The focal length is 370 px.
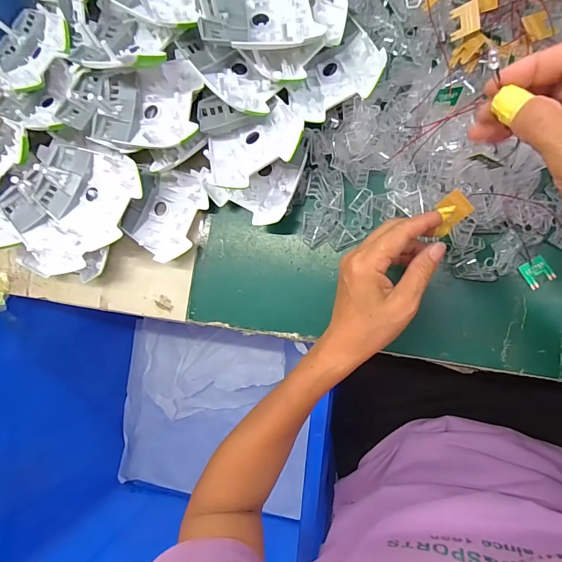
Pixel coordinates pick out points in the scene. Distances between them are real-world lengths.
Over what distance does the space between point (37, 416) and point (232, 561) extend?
0.500m

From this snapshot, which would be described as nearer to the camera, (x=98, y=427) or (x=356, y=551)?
(x=356, y=551)

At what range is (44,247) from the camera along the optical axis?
0.411 m

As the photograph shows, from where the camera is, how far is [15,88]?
1.375ft

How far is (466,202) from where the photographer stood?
30.6 cm

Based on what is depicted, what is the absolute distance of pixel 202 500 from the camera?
1.133 feet

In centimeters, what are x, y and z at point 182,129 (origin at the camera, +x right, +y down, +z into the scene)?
(-9.3, -14.7, 36.3)

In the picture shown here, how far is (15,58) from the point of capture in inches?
17.46

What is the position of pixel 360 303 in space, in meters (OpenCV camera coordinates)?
(0.062, 0.017, 0.278)

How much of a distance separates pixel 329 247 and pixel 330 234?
1.3cm

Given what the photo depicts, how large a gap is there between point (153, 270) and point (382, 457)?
338 mm

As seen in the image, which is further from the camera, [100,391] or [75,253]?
[100,391]

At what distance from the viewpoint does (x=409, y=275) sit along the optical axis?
28.2 centimetres

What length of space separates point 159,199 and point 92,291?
136 millimetres

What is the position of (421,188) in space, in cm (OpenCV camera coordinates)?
(13.4, -8.7, 33.8)

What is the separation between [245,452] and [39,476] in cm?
51.7

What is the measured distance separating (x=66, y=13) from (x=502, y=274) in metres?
0.520

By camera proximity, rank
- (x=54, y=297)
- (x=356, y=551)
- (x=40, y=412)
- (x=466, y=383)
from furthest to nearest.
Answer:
(x=40, y=412), (x=466, y=383), (x=54, y=297), (x=356, y=551)

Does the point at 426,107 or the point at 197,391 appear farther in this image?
the point at 197,391

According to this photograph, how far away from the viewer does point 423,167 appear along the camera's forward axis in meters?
0.335

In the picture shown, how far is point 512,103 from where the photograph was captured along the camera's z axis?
0.192 meters

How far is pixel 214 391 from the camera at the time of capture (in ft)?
2.596

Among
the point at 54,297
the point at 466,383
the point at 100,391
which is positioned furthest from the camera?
the point at 100,391
